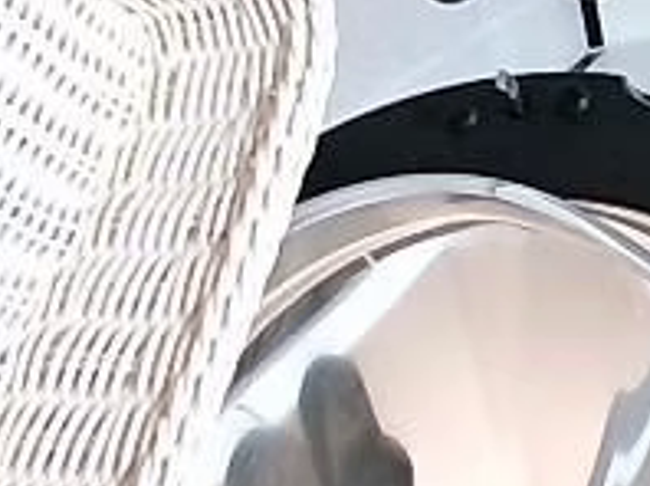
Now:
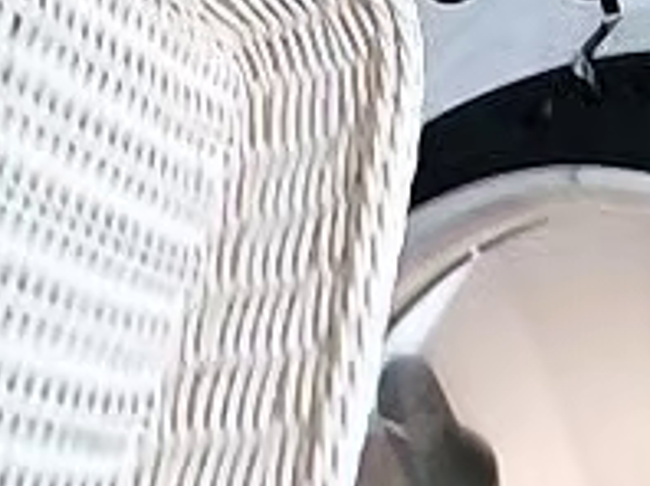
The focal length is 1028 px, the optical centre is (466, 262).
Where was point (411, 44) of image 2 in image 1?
[323, 32]
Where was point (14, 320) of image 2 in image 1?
out of view
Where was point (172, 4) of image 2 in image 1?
out of view
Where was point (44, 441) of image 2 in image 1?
out of view
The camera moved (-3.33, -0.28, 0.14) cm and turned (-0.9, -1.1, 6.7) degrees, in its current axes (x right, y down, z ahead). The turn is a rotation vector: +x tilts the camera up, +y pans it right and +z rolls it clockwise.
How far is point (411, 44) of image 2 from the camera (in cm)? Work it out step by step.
Same point in image 1: (323, 32)
Lens distortion: small
Without the rotation = (323, 32) rotated by (0.9, 1.1, -6.7) degrees = (316, 33)
Parallax in x = 316 - 411 = -95 px
Pixels from centre = 316 - 466 = -150 px
Depth = (focal length * move right - pixels from centre * move ahead) / parallax = (1028 * (-3.33) - (-150) * 0.14) / (-95) = (-3423.24 - (-21)) / (-95) = -3402.24 / (-95) = 35.8 cm
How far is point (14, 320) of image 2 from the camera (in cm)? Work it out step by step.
Same point in image 1: out of view, so can't triangulate
Estimated depth ≈ 28.3 cm
